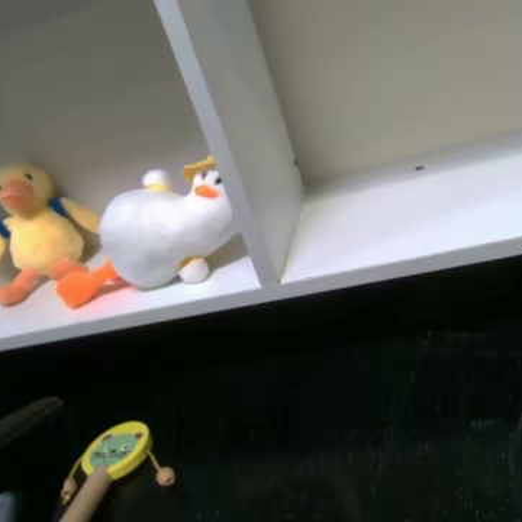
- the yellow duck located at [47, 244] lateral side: left
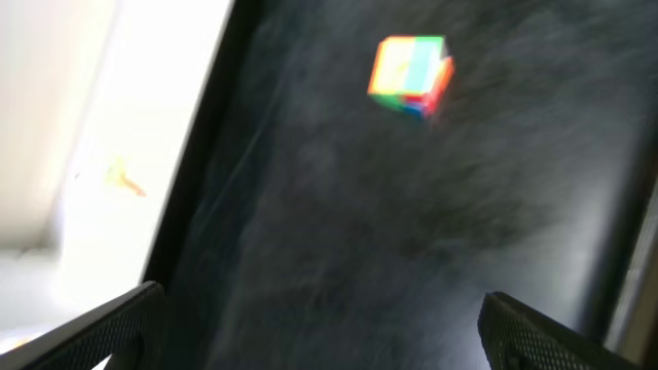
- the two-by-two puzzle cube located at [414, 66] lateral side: right
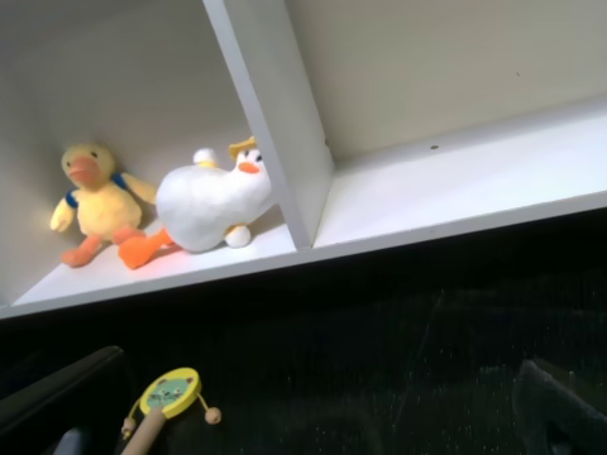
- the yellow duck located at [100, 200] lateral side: left
